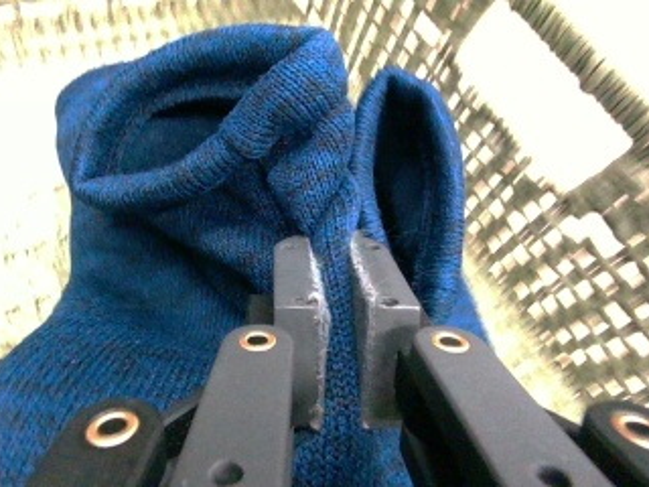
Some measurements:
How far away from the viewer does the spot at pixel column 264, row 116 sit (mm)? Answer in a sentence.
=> The distance from the camera to the spot at pixel column 264, row 116 is 94 mm.
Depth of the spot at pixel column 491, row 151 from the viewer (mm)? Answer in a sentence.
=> The spot at pixel column 491, row 151 has a depth from the camera of 217 mm.
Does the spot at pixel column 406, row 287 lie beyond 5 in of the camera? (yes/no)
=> No.
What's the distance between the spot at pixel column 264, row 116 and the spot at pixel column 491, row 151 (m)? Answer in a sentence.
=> From the spot at pixel column 264, row 116 to the spot at pixel column 491, row 151 it is 0.16 m.
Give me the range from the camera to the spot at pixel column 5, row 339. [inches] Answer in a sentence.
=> The estimated depth of the spot at pixel column 5, row 339 from the camera is 6 in.
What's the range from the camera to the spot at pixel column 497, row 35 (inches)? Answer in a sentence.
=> The spot at pixel column 497, row 35 is at a depth of 8 in.
